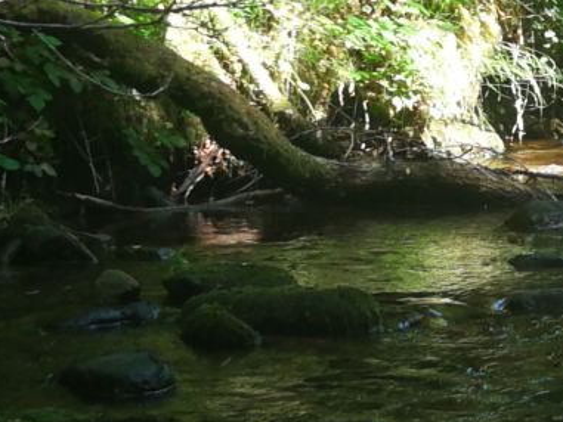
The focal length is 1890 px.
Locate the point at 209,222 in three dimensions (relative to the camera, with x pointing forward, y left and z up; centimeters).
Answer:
(896, 32, -5)

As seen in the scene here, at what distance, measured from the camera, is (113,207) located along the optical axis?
28.7ft

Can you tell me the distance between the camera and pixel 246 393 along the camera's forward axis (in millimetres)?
5105

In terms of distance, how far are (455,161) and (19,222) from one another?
259cm

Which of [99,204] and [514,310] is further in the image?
[99,204]

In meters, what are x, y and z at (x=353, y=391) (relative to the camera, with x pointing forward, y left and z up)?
(5.07, -0.19, -0.48)

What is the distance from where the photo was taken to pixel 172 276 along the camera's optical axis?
682cm

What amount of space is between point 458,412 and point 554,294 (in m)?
1.63

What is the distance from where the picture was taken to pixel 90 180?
888 cm

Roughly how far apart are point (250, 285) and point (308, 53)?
3.31m

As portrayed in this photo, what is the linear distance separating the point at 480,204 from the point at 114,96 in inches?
76.4

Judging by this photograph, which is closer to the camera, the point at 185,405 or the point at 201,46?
the point at 185,405

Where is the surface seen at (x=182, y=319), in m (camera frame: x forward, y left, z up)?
(6.12, 0.30, -0.34)

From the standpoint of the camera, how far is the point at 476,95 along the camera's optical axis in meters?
11.2

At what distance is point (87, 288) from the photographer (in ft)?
22.8

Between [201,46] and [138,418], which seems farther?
[201,46]

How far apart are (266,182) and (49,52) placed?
74.2 inches

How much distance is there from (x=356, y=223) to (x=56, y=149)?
136 centimetres

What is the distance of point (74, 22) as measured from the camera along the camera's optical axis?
8.08 meters

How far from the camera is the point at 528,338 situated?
18.9 feet

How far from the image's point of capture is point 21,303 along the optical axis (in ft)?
22.0

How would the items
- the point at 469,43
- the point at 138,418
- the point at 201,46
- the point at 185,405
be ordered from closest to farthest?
the point at 138,418 < the point at 185,405 < the point at 201,46 < the point at 469,43

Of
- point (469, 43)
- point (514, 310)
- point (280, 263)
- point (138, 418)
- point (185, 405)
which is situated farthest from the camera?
point (469, 43)
